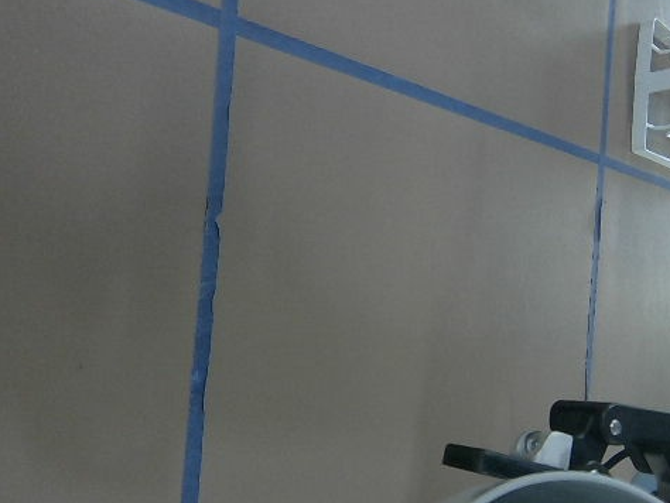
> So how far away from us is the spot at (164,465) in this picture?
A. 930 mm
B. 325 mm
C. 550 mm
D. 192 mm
B. 325 mm
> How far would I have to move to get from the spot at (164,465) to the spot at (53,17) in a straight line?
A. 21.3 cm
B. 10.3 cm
A. 21.3 cm
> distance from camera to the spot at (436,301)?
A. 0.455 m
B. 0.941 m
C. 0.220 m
A. 0.455 m
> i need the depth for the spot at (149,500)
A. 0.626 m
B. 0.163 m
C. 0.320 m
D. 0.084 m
C. 0.320 m
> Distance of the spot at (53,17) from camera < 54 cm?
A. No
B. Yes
B. Yes
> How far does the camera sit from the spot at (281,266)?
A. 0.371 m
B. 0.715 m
A. 0.371 m
